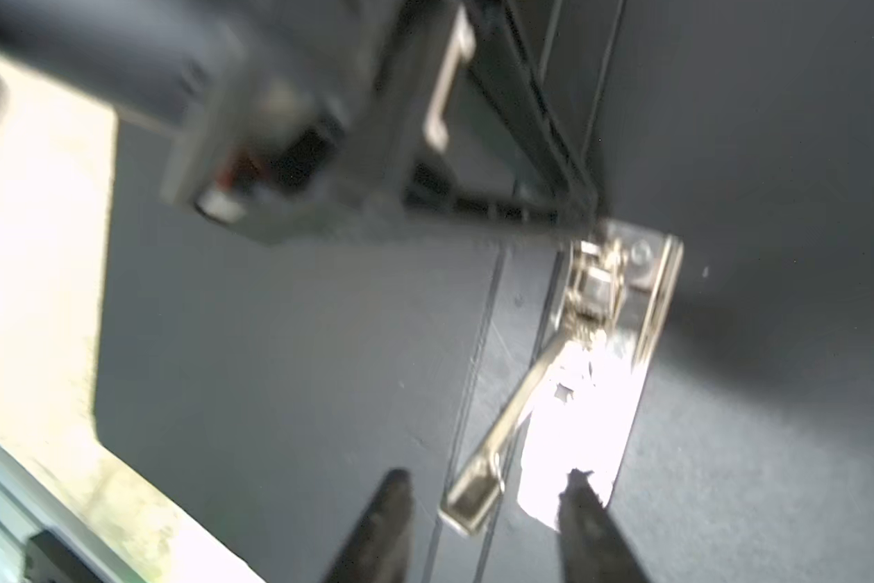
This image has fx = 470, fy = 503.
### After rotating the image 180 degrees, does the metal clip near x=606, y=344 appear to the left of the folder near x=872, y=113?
no

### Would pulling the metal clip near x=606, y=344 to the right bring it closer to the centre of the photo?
no

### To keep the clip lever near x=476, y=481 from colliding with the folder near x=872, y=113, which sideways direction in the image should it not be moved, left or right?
right

